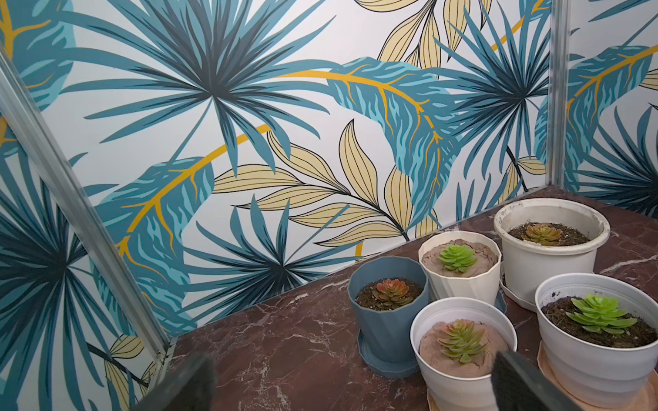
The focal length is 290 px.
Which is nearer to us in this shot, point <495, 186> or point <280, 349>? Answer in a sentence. Measured from the camera, the closer of point <495, 186> and point <280, 349> is point <280, 349>.
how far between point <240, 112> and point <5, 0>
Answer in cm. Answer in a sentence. A string stretched from point <240, 112> to point <5, 0> would measure 37.6 centimetres.
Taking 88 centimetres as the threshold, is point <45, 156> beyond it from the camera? No
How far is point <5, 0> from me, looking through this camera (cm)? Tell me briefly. The distance between the lens and point <5, 0> is 50.8 centimetres.
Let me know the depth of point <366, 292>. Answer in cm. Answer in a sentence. In this image, the depth of point <366, 292> is roughly 52.6 centimetres.
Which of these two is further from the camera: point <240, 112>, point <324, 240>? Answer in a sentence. In terms of distance to the camera, between point <240, 112> and point <324, 240> the larger belongs to point <324, 240>.
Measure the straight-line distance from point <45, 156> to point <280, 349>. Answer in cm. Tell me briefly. The straight-line distance between point <45, 156> and point <280, 349> is 53.3 centimetres.
